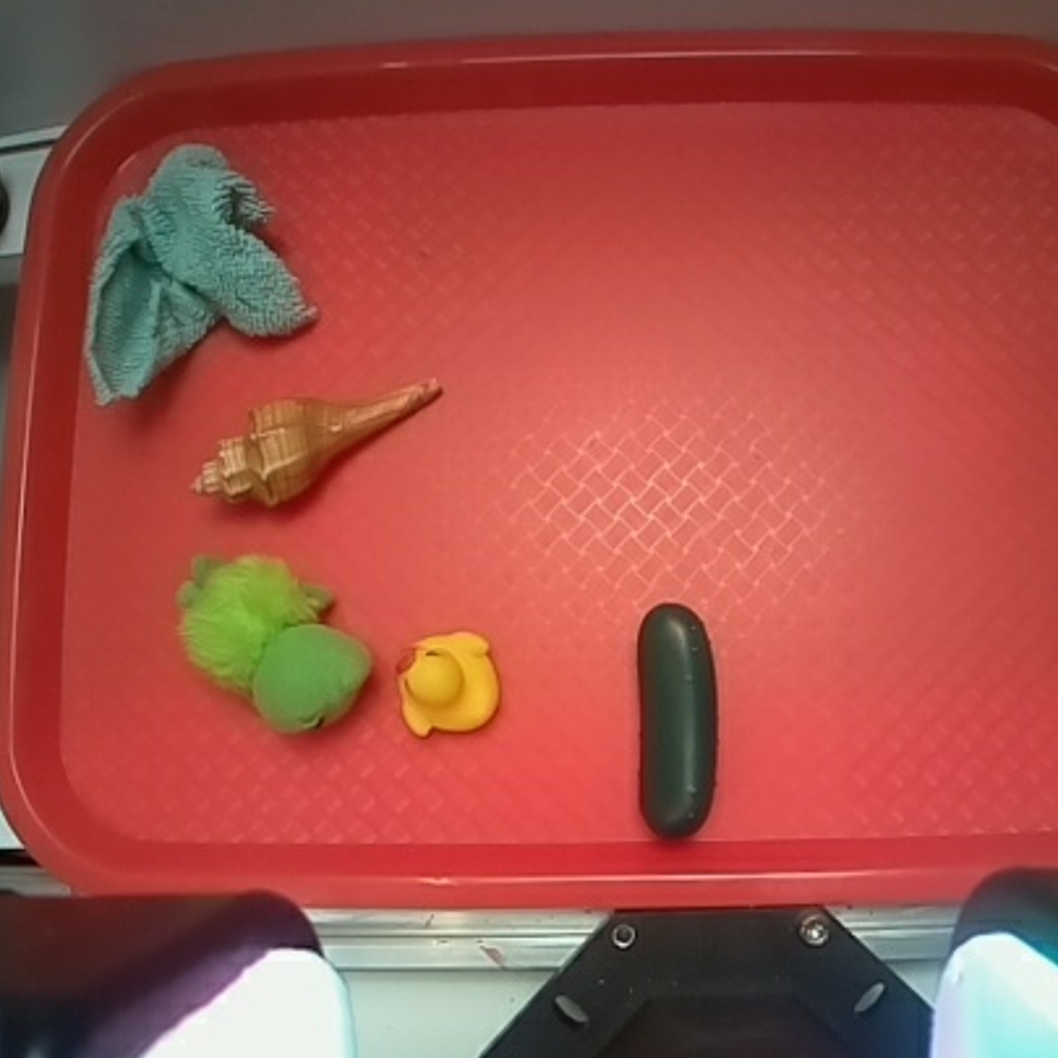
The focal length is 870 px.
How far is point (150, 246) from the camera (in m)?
0.292
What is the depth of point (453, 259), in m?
0.308
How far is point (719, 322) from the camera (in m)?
0.304
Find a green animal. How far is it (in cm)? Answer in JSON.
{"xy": [275, 649], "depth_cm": 26.5}
